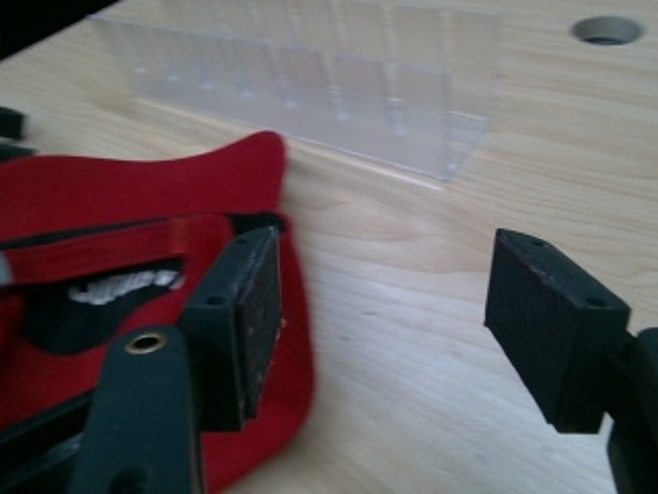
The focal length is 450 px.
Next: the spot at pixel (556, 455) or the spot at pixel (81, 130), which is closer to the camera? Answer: the spot at pixel (556, 455)
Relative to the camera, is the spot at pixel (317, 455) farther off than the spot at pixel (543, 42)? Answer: no
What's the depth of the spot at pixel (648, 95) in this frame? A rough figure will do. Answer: 27 cm
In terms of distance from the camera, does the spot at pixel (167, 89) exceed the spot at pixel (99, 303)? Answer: yes
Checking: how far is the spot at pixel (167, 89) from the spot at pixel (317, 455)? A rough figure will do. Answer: 30 cm
